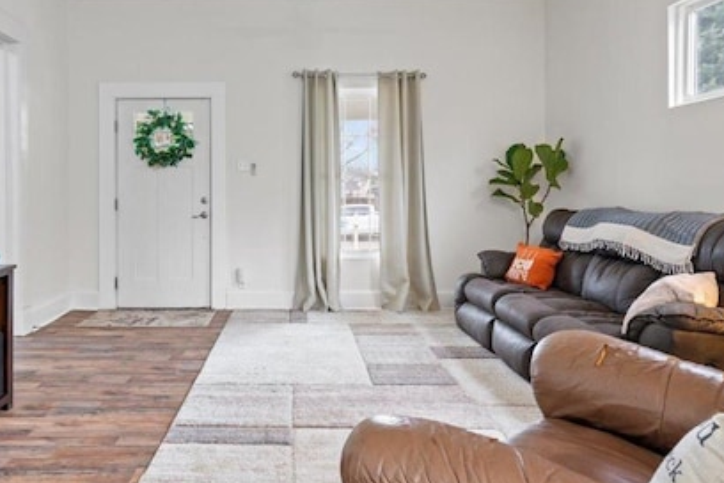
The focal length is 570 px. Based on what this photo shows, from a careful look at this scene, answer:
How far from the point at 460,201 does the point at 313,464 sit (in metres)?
3.57

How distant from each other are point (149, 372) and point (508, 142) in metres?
3.82

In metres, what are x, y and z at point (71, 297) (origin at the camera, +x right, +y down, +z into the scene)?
(-2.68, 0.52, 5.10)

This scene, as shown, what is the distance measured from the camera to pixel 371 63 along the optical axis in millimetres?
5320

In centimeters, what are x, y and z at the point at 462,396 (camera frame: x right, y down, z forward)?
(52, 81, 323)

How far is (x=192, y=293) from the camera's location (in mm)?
5289

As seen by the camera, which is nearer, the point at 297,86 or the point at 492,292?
the point at 492,292

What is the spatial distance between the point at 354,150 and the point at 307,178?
554mm

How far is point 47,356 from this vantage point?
3707 millimetres

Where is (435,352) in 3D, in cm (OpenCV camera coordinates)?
(48, 74, 408)

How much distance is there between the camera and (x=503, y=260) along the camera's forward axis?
4.65 metres

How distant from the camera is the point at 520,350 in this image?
3499mm

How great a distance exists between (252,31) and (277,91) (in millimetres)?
612

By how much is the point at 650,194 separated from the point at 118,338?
3933mm

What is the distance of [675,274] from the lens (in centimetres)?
326

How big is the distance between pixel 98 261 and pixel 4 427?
2.74 meters

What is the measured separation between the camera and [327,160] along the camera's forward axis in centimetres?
526

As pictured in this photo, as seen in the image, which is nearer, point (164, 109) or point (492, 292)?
point (492, 292)

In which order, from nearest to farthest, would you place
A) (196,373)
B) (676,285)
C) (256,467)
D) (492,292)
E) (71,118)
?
(256,467), (676,285), (196,373), (492,292), (71,118)

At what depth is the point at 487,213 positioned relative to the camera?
5.60m

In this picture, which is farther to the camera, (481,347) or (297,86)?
(297,86)

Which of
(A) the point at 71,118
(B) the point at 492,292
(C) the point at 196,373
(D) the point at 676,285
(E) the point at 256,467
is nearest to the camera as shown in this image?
(E) the point at 256,467

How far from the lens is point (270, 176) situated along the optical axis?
5.28 metres
